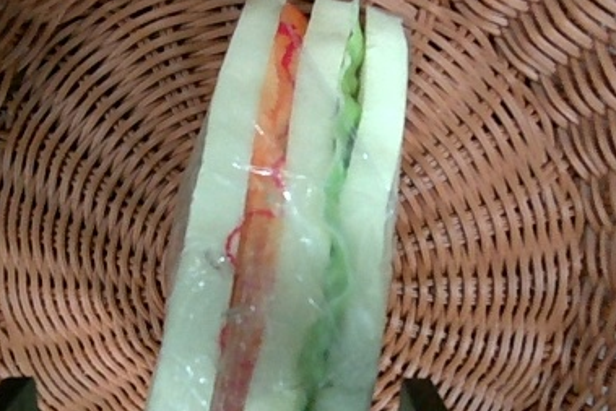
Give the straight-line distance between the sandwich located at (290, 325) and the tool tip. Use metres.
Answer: The distance separating the sandwich located at (290, 325) from the fingertips is 0.037 metres.
